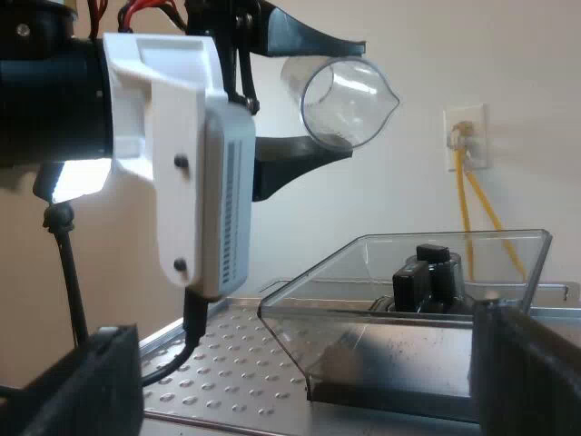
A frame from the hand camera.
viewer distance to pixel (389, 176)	1.174 m.
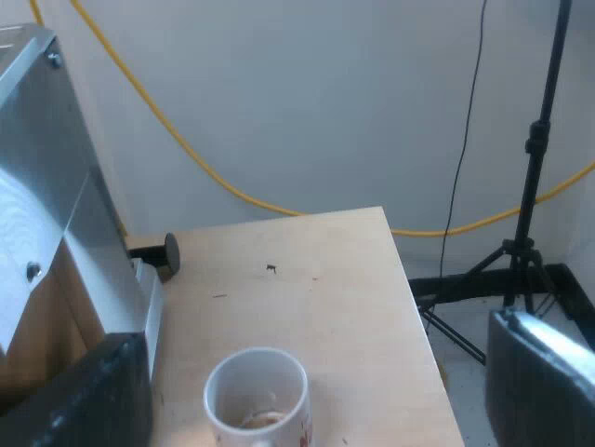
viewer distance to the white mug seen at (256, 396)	0.490 m.
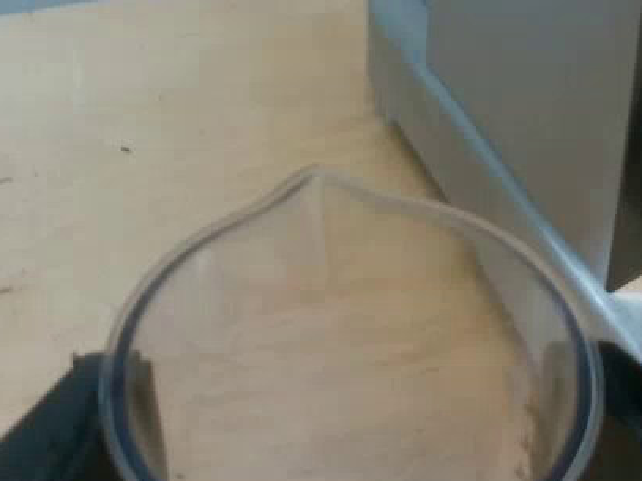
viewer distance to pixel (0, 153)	0.369 m.
